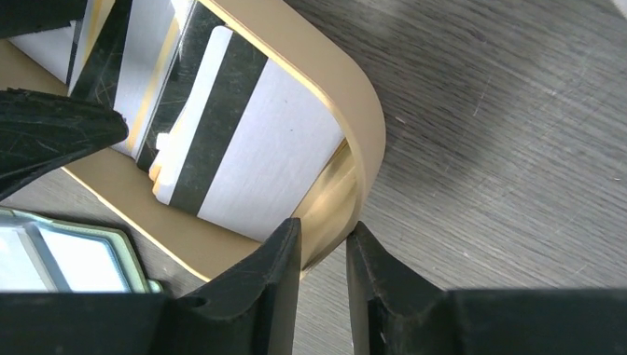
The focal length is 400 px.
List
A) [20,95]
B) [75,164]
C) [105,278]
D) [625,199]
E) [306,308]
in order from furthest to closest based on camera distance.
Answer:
[105,278]
[306,308]
[75,164]
[625,199]
[20,95]

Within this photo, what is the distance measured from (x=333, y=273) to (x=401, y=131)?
0.084 meters

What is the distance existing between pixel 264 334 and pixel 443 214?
112 mm

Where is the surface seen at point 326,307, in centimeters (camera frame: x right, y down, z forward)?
(0.7, 6.9, 21.4)

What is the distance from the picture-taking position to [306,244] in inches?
5.89

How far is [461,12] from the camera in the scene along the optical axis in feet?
0.412

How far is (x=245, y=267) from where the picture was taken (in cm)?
9.6

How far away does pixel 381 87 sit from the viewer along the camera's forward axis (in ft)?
0.482

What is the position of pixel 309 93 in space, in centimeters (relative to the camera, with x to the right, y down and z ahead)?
(-0.1, -2.6, 12.7)

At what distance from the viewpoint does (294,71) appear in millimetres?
106

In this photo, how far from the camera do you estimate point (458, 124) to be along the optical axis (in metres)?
0.143

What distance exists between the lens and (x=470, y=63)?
13.2cm

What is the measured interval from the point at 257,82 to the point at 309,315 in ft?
0.462

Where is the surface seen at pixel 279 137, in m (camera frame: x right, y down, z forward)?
(-0.011, -0.014, 0.139)

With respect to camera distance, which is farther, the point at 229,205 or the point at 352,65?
the point at 229,205

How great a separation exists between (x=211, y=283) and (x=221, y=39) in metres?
0.080

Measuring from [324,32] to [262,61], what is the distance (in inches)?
1.20

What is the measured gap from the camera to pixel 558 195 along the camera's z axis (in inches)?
5.59

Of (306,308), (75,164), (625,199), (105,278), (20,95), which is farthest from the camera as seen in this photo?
(105,278)

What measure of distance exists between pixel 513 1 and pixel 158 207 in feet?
0.497

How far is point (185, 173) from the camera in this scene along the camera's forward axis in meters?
0.161

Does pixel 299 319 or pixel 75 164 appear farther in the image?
pixel 299 319

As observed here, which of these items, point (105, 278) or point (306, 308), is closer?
point (306, 308)
